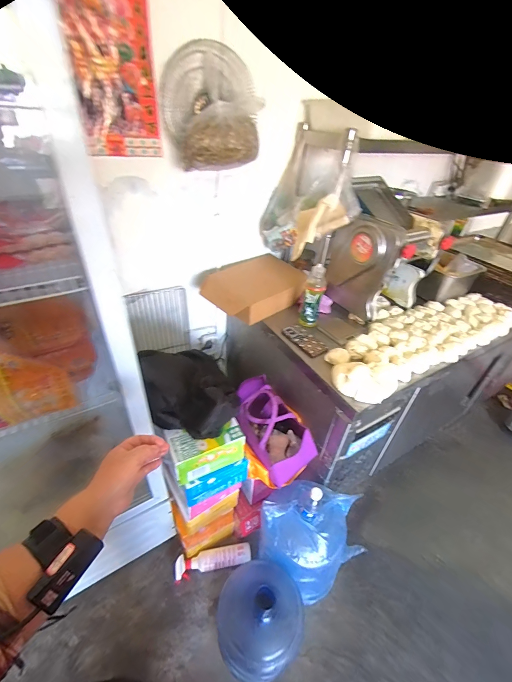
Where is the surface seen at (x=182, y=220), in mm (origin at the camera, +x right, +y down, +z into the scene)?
(-272, -444, 1120)

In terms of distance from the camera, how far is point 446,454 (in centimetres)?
159.2

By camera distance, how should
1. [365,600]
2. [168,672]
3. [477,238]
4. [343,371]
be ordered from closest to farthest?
[343,371] → [168,672] → [365,600] → [477,238]

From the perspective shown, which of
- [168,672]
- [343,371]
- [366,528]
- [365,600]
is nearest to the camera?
[343,371]

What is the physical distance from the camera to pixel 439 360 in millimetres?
1008

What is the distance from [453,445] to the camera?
1640 millimetres

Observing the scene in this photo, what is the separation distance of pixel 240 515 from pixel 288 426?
0.424 metres

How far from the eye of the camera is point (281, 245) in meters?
1.280

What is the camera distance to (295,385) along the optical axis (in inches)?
43.42

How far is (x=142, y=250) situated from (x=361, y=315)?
84.7 cm

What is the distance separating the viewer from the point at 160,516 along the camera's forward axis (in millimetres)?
1062

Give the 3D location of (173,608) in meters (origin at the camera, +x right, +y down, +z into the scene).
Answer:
(-0.295, 0.950, 1.077)

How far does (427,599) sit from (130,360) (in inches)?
57.84

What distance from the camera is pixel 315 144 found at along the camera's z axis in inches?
46.59

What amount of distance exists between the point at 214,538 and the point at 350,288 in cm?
112.1

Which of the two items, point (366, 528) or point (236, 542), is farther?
point (366, 528)

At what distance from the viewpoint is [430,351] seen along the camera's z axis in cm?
100.6

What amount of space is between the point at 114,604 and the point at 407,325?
1453mm

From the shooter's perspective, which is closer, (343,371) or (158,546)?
(343,371)

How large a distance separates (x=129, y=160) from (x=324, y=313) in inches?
32.93

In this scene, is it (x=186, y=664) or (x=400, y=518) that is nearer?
(x=186, y=664)

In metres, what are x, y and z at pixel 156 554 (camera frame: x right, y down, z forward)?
(-0.395, 0.844, 1.200)

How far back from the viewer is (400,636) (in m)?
1.041
